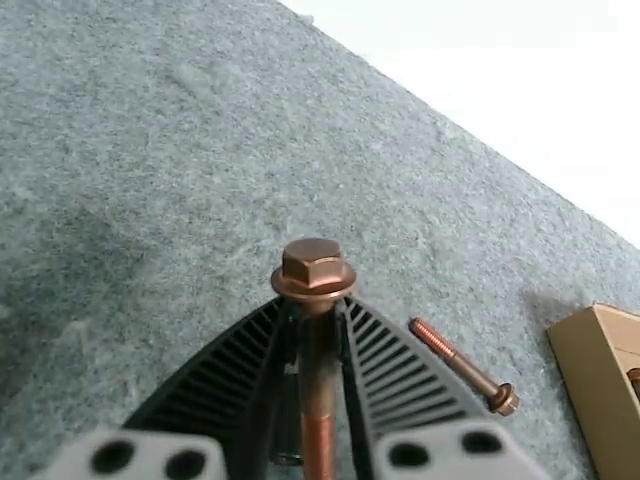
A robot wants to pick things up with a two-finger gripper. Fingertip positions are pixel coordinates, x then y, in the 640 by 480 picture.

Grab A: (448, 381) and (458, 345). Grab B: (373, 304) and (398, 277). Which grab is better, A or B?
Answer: A

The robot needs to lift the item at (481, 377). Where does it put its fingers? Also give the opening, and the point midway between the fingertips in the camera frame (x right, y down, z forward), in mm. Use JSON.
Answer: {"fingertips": [[447, 383], [465, 348]], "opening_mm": 32, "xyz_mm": [81, 73, 263]}

